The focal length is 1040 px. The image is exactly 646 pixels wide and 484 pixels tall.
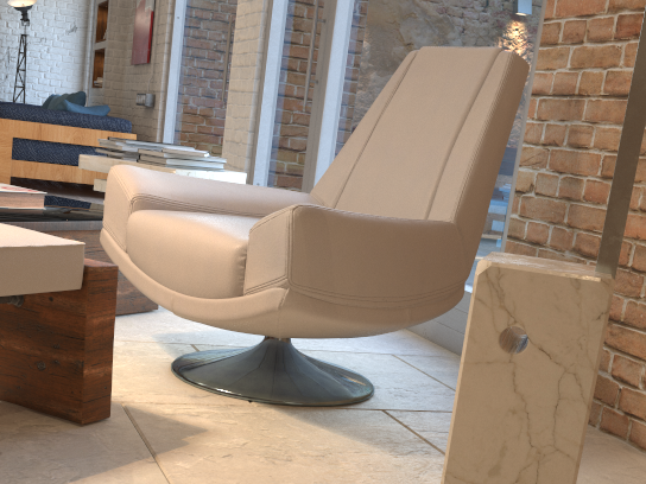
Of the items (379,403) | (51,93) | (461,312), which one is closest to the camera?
(379,403)

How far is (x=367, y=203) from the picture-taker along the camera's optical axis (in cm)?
314

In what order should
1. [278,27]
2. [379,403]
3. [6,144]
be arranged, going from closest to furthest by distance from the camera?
1. [379,403]
2. [278,27]
3. [6,144]

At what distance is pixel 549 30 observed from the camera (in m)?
3.27

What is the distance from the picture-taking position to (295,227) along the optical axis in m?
2.30

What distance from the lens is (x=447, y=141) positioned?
9.72 feet

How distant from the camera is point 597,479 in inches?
92.4

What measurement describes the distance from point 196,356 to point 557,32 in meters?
1.45

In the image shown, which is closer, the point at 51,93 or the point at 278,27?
the point at 278,27

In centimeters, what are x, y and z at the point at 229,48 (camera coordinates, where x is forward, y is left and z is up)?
(660, 58, 118)

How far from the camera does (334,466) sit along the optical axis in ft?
7.18

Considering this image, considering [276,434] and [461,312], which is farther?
[461,312]

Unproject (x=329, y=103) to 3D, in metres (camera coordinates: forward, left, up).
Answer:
(5.11, -0.03, 0.65)

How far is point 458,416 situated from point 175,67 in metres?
6.98

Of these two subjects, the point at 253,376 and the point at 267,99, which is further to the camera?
the point at 267,99

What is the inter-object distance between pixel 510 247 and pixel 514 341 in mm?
1491

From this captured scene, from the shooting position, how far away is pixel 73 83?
12.6 meters

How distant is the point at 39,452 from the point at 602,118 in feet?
5.92

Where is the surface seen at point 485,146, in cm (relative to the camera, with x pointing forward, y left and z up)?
(288, -44, 25)

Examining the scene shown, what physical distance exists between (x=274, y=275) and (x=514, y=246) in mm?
1212

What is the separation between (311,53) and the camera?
517 cm

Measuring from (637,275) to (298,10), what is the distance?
11.3ft

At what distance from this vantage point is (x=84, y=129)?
8.12m
